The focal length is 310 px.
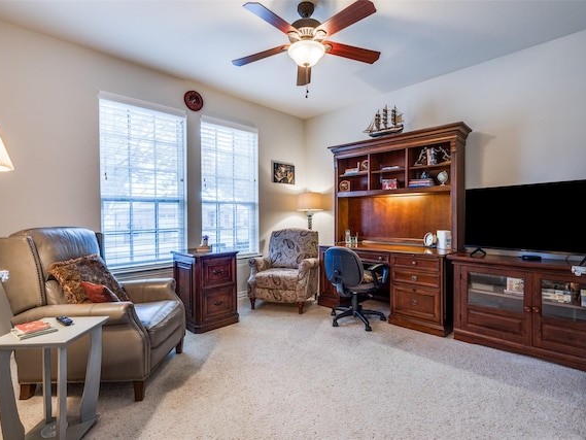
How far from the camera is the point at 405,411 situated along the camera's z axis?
76.1 inches

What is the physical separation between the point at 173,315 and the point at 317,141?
3505 mm

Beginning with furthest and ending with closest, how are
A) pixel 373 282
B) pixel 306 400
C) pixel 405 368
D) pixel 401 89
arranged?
pixel 401 89, pixel 373 282, pixel 405 368, pixel 306 400

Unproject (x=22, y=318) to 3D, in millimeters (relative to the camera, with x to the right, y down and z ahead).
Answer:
(-1693, 618, 1941)

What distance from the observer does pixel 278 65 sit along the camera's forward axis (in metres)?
3.33

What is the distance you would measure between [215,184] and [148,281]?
169 cm

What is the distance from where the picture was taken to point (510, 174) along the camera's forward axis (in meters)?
3.22

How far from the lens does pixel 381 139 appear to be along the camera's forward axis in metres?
3.78

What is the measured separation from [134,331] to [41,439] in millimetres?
656

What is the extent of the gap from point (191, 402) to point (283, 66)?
3176 mm

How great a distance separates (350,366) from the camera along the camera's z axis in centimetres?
250

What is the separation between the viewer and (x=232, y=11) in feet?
8.08

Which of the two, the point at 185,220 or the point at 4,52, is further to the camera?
the point at 185,220

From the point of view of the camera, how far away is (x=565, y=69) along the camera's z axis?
2.89 meters

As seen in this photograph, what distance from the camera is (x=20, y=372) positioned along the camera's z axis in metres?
2.00

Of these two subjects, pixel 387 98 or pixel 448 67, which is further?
pixel 387 98

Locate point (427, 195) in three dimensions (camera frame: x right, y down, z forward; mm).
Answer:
(1636, -300, 3807)

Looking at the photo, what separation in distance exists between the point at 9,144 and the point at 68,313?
1716mm

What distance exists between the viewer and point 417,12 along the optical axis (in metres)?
2.49

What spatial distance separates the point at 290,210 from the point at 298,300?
1.67 m

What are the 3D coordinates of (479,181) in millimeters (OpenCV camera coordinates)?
(2025, -414, 3415)

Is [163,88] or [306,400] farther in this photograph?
[163,88]

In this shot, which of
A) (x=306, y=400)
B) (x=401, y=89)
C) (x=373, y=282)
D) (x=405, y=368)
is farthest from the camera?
(x=401, y=89)
